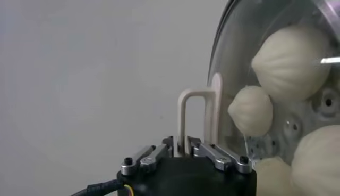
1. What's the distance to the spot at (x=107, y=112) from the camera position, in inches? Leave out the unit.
21.4
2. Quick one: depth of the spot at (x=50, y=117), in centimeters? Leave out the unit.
55.3
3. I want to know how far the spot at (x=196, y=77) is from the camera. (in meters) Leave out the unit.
0.524
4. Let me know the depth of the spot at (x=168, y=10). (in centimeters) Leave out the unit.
49.7
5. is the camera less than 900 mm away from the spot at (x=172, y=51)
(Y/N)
Y.
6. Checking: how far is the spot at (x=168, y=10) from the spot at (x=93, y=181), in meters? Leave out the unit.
0.592
